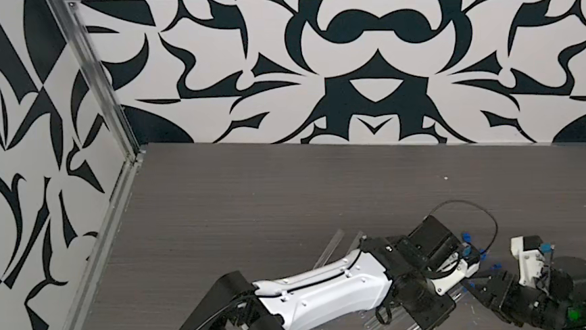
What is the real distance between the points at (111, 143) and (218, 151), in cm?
25.3
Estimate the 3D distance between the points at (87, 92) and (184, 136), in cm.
23.7
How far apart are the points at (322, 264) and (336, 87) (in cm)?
41.0
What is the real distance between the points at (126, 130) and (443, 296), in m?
0.869
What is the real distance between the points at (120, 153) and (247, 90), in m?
0.373
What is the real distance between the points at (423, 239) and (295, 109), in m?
0.609
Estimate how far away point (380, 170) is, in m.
1.239
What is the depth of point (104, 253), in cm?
108.7
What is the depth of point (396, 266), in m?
0.647
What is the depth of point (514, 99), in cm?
120.5
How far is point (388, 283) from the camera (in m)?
0.625
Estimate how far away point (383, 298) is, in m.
0.639
